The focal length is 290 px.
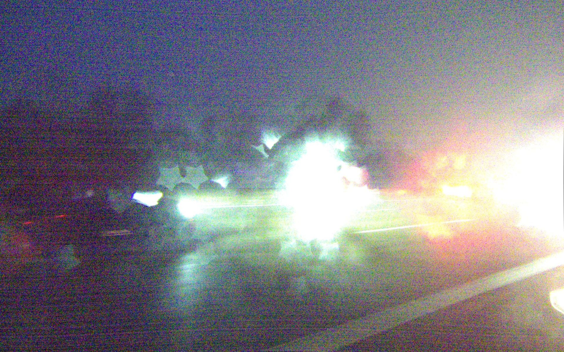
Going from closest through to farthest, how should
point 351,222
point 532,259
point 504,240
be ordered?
point 532,259 → point 504,240 → point 351,222

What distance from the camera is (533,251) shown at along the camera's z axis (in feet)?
20.5

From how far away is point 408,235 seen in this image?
7.62 metres

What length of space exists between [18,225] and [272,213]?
24.6 feet

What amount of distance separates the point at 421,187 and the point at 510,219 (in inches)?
538

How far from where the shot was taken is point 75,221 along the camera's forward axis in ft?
17.3

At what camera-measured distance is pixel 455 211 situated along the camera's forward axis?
13300 mm

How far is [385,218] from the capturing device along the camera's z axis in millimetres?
10501

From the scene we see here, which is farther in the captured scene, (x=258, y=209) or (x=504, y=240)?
(x=258, y=209)

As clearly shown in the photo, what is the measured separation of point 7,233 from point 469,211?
15.9 meters

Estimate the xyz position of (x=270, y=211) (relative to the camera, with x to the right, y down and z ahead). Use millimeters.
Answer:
(-579, 1307, 11947)

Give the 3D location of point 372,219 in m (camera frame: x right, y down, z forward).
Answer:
(3.15, 1.42, 10.30)

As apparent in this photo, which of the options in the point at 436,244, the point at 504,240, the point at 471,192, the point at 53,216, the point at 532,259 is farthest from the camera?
the point at 471,192

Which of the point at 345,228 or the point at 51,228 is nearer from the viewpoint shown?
the point at 51,228

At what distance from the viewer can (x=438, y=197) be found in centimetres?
2069

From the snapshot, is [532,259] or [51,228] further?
[532,259]

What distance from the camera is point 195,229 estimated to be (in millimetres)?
7808

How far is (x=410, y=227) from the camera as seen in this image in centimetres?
875

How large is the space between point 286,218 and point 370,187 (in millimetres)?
12448

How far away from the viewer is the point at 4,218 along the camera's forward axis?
4.78 metres

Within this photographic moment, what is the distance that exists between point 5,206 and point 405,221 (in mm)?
10275

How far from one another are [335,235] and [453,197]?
56.2 ft

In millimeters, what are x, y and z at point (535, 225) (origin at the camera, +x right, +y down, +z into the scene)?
(8521, 1546, 9794)
